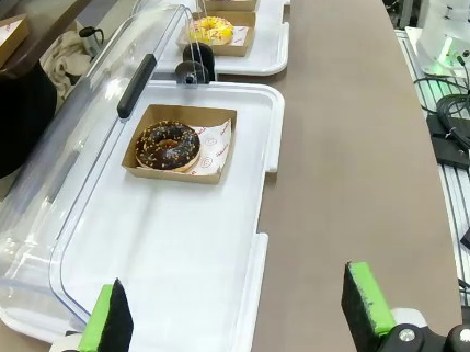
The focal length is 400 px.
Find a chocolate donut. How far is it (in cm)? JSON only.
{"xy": [168, 145], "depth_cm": 56.1}
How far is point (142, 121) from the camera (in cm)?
59.3
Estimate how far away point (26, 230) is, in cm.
31.1
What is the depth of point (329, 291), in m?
0.425
